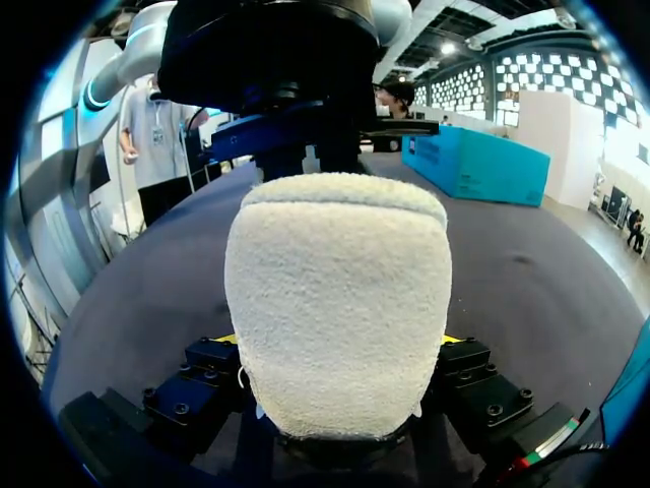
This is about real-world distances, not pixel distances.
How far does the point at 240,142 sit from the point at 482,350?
0.141m

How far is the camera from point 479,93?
3.961 m

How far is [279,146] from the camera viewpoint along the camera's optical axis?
93 millimetres

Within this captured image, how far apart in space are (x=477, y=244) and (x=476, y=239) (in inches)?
0.56

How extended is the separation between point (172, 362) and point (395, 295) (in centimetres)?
17.3

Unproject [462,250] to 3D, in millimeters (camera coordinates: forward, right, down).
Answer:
(221, 144, 1)

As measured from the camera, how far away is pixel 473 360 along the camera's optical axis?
0.061 meters

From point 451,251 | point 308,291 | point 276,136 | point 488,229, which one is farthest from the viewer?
point 488,229

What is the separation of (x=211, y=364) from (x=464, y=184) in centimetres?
43.6

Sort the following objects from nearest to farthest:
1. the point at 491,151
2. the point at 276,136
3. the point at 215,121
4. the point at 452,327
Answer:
the point at 276,136 → the point at 452,327 → the point at 491,151 → the point at 215,121

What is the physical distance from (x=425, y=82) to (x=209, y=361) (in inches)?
308.41

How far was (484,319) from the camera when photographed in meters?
0.139

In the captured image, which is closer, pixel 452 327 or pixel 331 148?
pixel 331 148

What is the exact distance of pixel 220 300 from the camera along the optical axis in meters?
0.170

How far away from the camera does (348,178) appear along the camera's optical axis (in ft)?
0.165

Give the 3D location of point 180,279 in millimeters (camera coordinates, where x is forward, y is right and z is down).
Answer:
(194, -182, 33)

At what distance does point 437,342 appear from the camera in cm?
5.5

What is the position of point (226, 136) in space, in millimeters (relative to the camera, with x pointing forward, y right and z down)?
(86, -56, -57)

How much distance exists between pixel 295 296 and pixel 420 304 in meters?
0.032

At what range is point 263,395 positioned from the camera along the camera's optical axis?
5.4 cm

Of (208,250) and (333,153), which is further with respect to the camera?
(208,250)

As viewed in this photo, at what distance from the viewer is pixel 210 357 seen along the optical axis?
0.061m

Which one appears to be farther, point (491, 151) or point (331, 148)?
point (491, 151)
